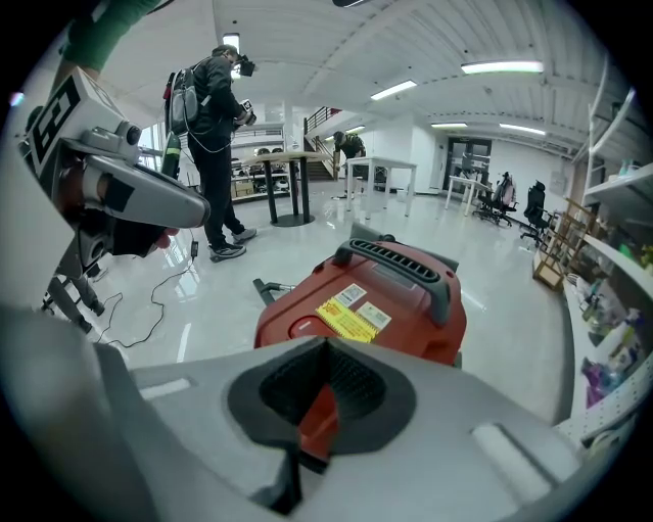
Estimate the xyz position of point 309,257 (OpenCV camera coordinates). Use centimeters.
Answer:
(-12.7, -2.2, 112.7)

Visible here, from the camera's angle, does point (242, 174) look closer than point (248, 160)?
No

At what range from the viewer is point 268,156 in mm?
1212

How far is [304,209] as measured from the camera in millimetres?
1781

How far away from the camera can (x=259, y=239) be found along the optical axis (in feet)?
4.804

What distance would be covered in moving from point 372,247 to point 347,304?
0.227 ft

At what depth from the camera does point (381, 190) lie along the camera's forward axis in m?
5.234

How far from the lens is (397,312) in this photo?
0.138 meters

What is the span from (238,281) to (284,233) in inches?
31.23

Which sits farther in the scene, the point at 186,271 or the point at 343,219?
the point at 343,219

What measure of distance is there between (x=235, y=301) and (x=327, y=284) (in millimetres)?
774

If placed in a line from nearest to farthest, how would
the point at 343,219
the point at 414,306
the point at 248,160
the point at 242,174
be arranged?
the point at 414,306 < the point at 248,160 < the point at 343,219 < the point at 242,174

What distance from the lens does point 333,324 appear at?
13.9cm

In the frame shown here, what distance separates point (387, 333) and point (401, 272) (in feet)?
0.186

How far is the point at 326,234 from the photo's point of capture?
1511 mm

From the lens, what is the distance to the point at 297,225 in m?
1.766

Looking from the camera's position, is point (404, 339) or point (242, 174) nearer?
point (404, 339)

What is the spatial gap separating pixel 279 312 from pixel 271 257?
1050 millimetres

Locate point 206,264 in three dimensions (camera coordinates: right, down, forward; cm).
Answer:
(-98.0, 2.3, 108.6)

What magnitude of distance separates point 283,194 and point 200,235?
2.746 meters

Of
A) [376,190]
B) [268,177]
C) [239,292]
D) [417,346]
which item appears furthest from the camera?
[376,190]

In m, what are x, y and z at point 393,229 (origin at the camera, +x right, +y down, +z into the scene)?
(0.753, -0.355, 1.635)

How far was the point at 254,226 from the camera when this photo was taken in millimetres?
1842
